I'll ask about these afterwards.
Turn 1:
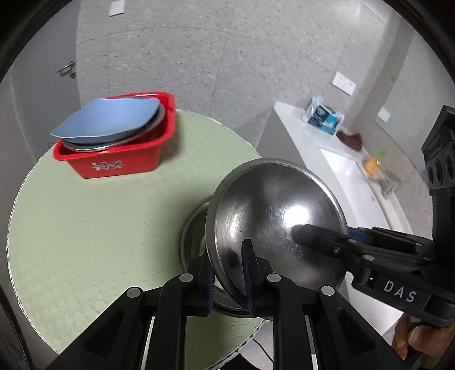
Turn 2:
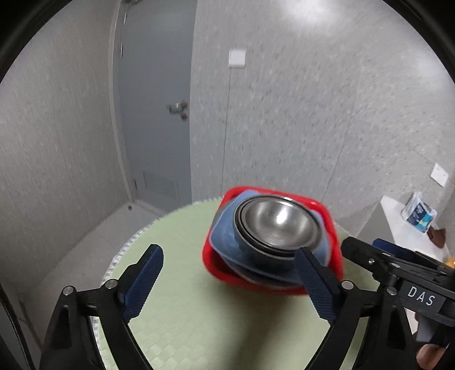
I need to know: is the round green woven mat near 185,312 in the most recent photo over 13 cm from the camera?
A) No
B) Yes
B) Yes
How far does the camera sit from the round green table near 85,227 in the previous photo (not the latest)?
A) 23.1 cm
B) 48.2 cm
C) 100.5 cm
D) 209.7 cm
A) 23.1 cm
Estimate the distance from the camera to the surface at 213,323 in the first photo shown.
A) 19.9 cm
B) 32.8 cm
A) 19.9 cm
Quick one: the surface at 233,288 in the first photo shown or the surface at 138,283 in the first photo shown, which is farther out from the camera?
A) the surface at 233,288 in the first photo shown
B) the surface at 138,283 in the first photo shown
B) the surface at 138,283 in the first photo shown
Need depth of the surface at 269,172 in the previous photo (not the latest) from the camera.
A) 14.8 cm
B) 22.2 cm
A) 14.8 cm
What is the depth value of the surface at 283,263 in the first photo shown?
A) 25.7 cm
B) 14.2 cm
B) 14.2 cm
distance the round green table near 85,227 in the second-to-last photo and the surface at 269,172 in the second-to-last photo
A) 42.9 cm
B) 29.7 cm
B) 29.7 cm
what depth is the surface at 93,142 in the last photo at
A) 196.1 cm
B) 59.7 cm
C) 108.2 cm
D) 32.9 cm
C) 108.2 cm
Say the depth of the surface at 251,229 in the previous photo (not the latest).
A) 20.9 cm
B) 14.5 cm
B) 14.5 cm
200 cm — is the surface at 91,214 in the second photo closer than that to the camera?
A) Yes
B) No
A) Yes
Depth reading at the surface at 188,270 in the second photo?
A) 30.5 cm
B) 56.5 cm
A) 30.5 cm
